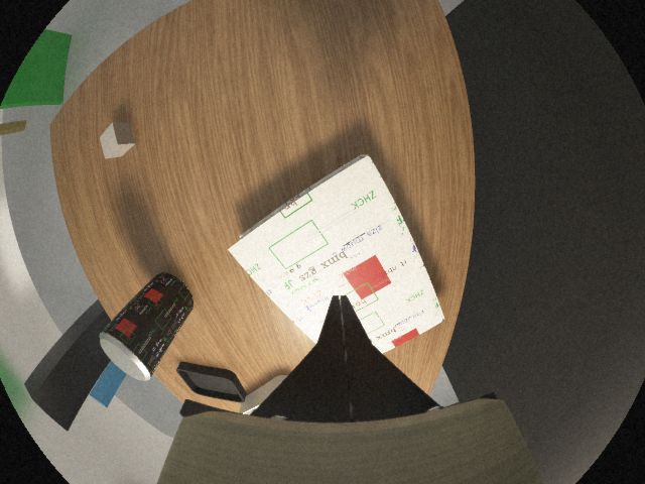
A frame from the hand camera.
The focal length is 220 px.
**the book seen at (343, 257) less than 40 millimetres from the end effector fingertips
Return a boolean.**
false

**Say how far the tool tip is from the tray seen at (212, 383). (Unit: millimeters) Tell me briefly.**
roughly 379 millimetres

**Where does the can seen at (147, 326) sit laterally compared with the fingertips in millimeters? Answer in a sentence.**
It's 173 millimetres left.

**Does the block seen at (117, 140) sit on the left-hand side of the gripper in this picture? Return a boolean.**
true

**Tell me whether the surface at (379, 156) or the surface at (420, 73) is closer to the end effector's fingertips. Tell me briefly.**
the surface at (379, 156)

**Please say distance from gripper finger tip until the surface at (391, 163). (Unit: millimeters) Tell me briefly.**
About 138 millimetres from the surface at (391, 163).

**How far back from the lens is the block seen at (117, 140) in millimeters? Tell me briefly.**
132 millimetres from the camera.

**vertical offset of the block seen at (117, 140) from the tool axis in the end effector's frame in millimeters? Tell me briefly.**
About 117 millimetres up.

